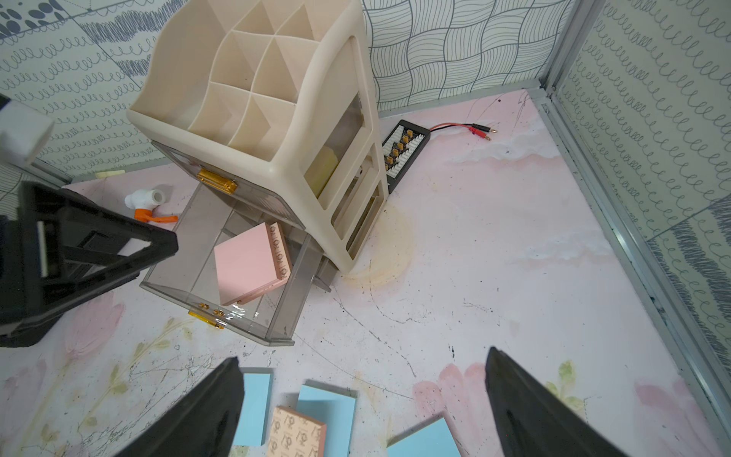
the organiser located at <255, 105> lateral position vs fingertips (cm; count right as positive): -9.4
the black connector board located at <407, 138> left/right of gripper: right
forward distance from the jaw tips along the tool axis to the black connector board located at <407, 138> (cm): 44.1
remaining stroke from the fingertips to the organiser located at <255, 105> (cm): 17.8
